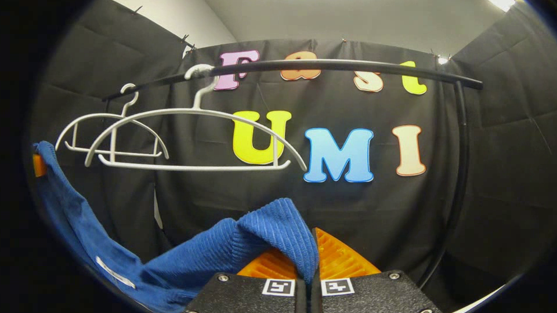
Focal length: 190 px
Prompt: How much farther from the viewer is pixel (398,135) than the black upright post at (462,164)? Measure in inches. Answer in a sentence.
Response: Pixel (398,135) is 23.3 inches farther back.

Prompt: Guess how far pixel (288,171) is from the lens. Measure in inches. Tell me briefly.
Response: Close to 33.6 inches.

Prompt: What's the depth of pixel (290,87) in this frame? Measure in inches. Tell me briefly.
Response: Looks like 36.5 inches.

